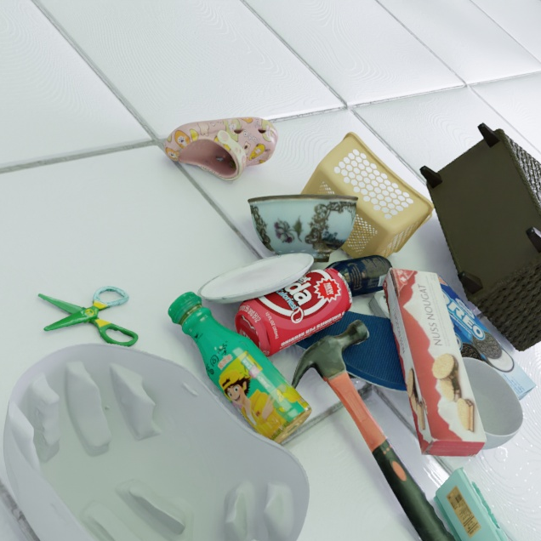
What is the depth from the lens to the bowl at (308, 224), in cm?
113.0
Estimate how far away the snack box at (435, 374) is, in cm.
100.6
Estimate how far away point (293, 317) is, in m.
0.955
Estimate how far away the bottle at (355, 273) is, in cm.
114.9
